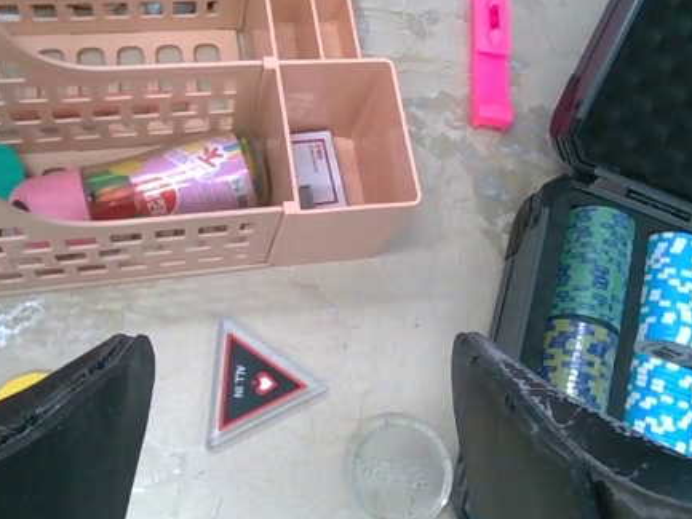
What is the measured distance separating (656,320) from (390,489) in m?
0.17

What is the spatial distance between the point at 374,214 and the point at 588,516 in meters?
0.28

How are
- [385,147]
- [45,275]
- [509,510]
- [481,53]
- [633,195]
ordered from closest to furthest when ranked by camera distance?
[509,510] < [45,275] < [385,147] < [633,195] < [481,53]

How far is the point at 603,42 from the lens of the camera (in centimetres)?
39.5

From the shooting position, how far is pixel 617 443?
0.09 meters

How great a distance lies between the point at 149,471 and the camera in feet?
1.18

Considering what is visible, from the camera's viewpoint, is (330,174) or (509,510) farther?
(330,174)

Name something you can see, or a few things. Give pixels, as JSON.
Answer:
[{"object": "clear disc", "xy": [398, 451]}]

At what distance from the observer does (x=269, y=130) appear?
1.178 ft

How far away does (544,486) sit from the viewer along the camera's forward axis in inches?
3.43

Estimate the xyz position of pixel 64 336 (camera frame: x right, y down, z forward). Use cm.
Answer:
(-15.2, 4.1, 36.9)

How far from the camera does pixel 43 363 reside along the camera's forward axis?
1.190 feet

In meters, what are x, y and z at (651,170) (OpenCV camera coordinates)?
(0.187, -0.055, 0.421)

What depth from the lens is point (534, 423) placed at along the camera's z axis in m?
0.09

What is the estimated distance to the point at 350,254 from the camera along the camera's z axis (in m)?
0.41

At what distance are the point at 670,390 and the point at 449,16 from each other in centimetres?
29.1

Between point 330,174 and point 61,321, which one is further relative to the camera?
point 330,174

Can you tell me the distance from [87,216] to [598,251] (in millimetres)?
273
